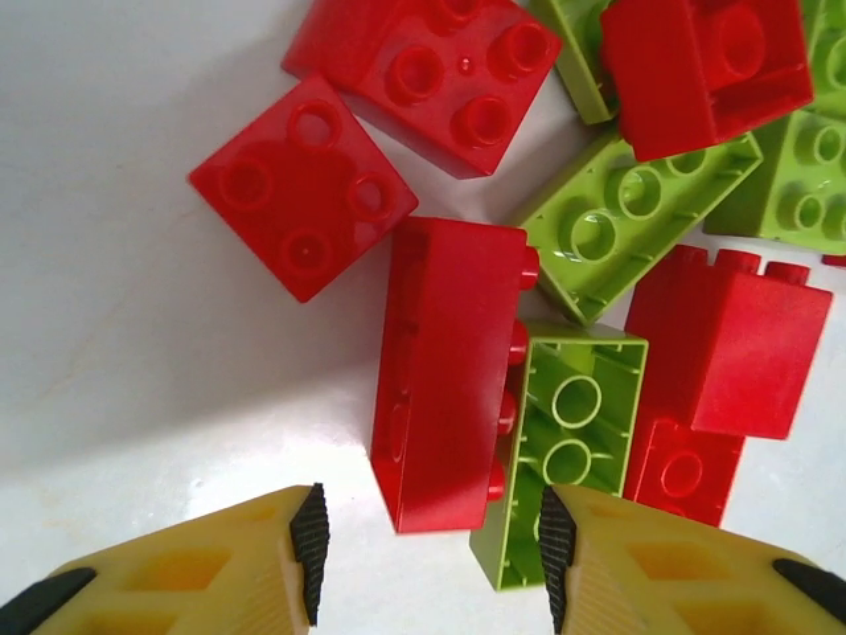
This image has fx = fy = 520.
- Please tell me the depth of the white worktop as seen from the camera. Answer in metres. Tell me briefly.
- The white worktop sits 0.115 m from the camera.
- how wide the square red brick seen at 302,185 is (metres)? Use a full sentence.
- The breadth of the square red brick seen at 302,185 is about 0.031 m.
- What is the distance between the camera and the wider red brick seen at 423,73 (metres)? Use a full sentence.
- Relative to the camera, the wider red brick seen at 423,73 sits at a depth of 0.100 m.
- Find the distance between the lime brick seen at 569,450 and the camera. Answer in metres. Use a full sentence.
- The camera sees the lime brick seen at 569,450 at a depth of 0.127 m.
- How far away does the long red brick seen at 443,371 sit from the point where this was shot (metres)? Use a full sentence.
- From the viewpoint of this photo, the long red brick seen at 443,371 is 0.102 m away.
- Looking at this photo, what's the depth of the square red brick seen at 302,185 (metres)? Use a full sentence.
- The range from the camera to the square red brick seen at 302,185 is 0.097 m.
